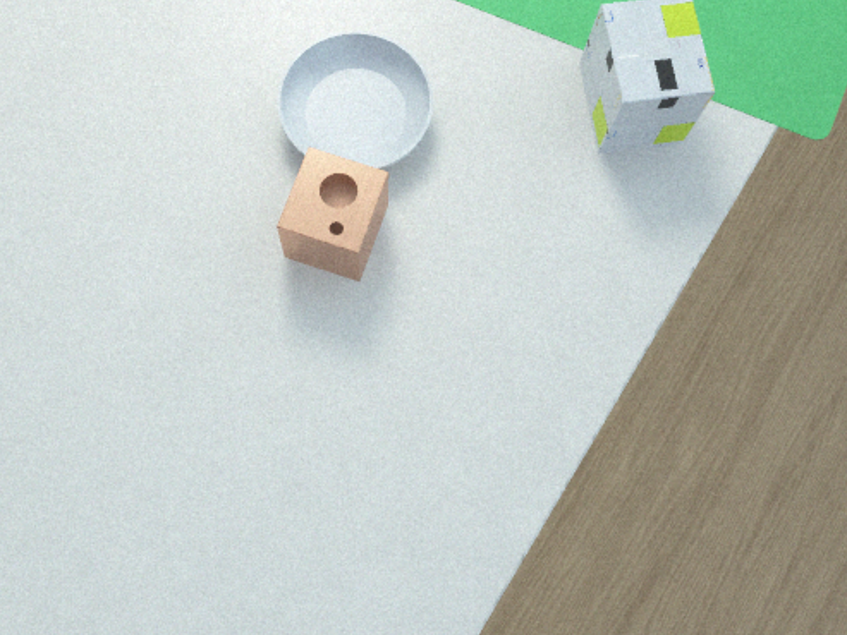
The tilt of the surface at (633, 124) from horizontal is 90 degrees.
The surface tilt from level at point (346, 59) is 33 degrees.
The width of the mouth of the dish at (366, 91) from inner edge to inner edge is 4 inches.
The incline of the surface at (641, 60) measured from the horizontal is 0 degrees.
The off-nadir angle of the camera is 19 degrees.
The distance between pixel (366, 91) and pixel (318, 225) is 6 inches.
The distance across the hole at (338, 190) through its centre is 1 inch.
